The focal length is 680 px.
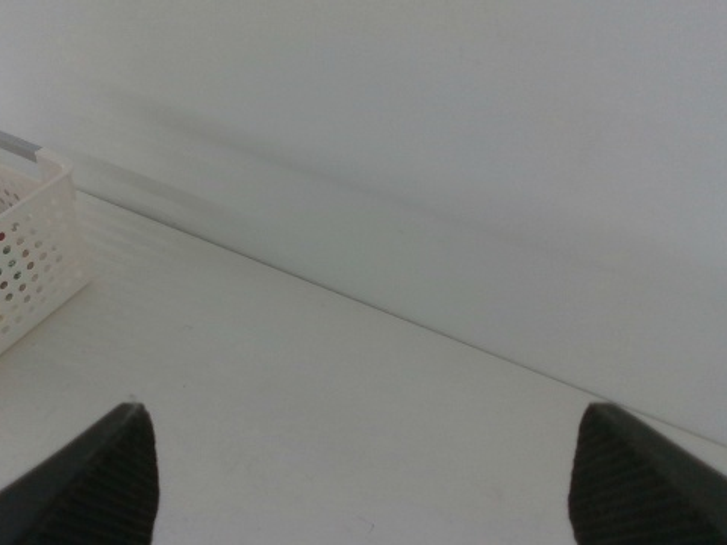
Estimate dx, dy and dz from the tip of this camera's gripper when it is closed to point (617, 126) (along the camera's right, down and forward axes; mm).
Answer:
(168, -129, 350)

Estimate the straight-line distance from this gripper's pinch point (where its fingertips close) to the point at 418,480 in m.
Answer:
0.48

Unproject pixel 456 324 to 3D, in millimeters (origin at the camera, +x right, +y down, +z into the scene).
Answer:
(91, 51, 676)

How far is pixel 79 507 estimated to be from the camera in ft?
0.28

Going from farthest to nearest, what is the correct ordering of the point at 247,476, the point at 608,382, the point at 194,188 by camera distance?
the point at 194,188, the point at 608,382, the point at 247,476

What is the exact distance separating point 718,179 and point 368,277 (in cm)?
32.9

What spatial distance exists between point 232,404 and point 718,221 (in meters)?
0.41

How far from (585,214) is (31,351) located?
1.667 feet

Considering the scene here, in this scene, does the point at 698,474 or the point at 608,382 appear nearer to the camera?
the point at 698,474

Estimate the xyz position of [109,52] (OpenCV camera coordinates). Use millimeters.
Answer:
(-245, -213, 653)

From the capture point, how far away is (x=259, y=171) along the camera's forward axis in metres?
0.67

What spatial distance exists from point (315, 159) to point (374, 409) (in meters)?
0.23

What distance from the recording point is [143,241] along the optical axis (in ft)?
2.47

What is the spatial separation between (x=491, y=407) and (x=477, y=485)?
79 millimetres

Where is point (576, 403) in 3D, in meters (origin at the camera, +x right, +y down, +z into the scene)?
(0.194, 0.120, 0.639)

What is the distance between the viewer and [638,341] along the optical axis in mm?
580

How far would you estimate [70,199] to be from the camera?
640 mm

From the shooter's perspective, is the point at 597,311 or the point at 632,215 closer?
the point at 632,215

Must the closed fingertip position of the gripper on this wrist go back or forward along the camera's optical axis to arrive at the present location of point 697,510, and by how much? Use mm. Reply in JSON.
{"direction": "back", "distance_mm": 34}

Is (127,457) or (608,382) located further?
(608,382)

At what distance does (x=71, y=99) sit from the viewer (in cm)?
73.1

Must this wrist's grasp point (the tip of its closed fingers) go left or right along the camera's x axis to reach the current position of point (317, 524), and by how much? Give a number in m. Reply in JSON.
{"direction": "left", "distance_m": 0.037}

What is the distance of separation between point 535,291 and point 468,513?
0.633ft

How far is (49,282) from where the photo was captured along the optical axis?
66.3 cm

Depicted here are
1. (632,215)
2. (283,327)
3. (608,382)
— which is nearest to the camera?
(632,215)

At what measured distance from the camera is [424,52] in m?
0.50

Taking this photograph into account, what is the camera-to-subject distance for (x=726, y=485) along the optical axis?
0.297ft
